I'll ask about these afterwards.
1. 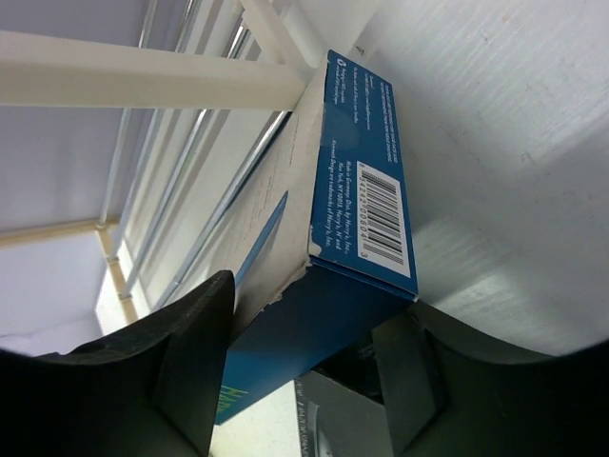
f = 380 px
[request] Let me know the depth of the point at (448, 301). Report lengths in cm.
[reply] That's 17.2 cm.
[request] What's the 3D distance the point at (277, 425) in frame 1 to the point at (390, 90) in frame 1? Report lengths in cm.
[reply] The distance is about 27.5 cm.
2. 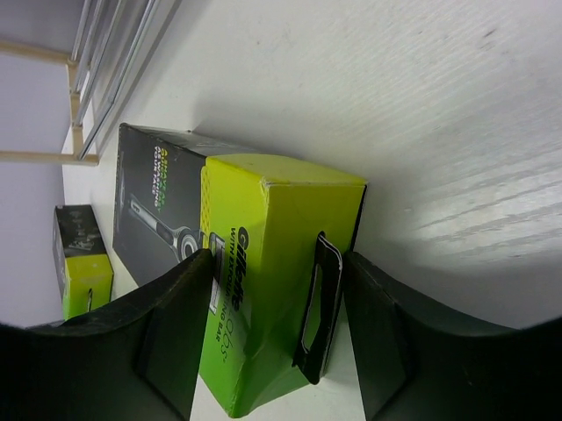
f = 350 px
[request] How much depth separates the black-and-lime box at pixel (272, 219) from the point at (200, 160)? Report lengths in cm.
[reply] Approximately 3.3 cm.
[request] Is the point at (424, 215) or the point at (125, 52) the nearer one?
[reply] I'd say the point at (424, 215).
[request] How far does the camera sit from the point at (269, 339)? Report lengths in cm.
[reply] 12.5 cm or so.
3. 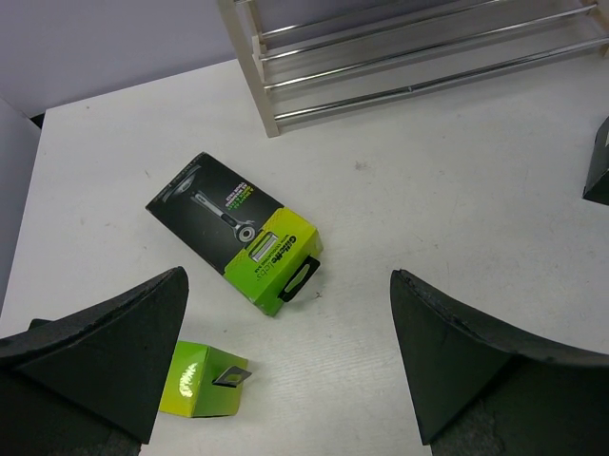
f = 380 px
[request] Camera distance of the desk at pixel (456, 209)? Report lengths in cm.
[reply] It's roughly 41.4 cm from the lens.
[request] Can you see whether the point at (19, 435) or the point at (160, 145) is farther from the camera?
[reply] It's the point at (160, 145).
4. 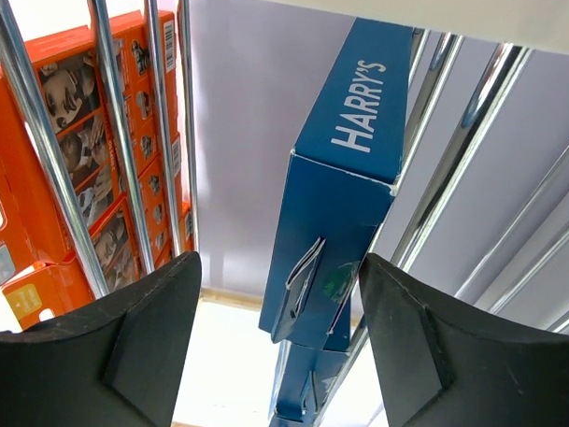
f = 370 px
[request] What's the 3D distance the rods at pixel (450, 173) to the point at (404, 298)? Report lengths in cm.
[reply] My estimate is 5.7 cm.
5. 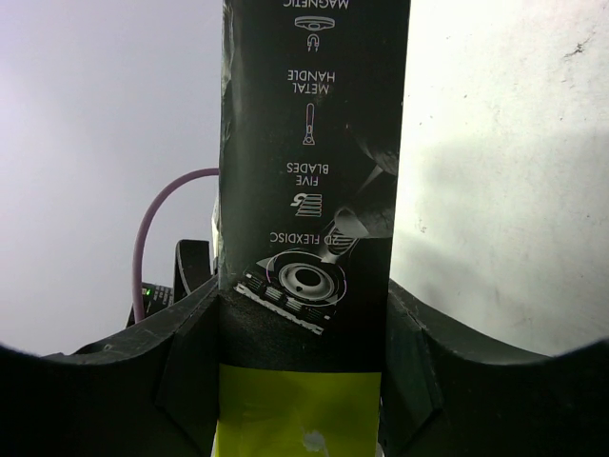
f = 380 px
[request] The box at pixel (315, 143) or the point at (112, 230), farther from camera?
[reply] It's the point at (112, 230).
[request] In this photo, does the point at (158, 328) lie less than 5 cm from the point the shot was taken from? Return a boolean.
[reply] false
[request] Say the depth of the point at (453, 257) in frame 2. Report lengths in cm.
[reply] Approximately 11.7 cm.
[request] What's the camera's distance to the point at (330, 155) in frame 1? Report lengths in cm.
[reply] 11.5 cm, roughly.
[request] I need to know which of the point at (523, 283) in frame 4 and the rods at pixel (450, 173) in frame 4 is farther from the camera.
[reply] I think the point at (523, 283) in frame 4.
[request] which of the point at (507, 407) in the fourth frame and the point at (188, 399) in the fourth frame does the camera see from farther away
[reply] Looks like the point at (188, 399) in the fourth frame.
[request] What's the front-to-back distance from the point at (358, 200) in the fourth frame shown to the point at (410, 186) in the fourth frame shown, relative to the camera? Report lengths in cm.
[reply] Close to 25.2 cm.
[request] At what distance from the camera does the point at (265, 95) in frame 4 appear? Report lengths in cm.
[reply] The point at (265, 95) in frame 4 sits about 31.9 cm away.
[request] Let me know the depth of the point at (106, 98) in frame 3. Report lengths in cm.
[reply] I'd say 60.5 cm.
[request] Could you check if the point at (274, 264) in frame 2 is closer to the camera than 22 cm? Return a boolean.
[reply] true
